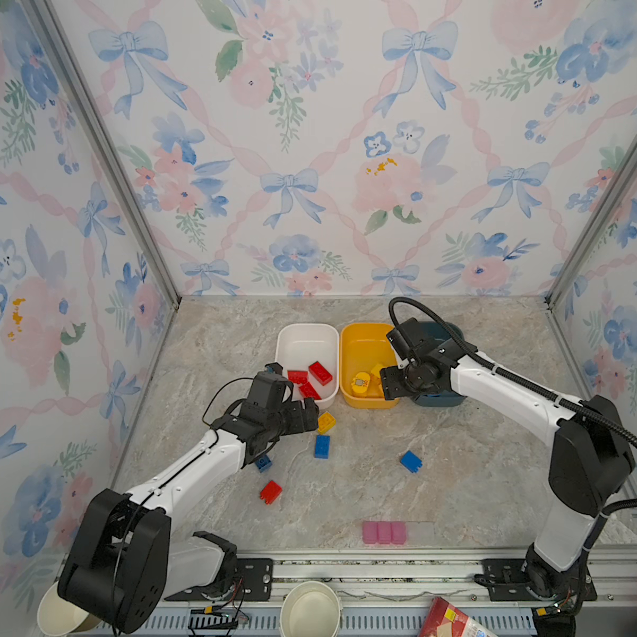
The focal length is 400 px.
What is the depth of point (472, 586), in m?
0.752
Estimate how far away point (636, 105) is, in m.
0.843
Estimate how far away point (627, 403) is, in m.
0.946
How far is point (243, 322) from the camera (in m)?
1.173
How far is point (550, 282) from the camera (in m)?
1.231
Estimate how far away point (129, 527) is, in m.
0.422
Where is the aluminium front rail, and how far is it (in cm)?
(364, 579), 76.9 cm
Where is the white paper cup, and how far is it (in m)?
(312, 604), 0.745 m
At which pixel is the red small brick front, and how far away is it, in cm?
(272, 490), 87.9 cm
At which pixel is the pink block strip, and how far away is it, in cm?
(373, 532), 80.5 cm
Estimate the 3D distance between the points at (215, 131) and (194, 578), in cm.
87.6
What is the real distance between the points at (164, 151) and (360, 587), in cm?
101.9
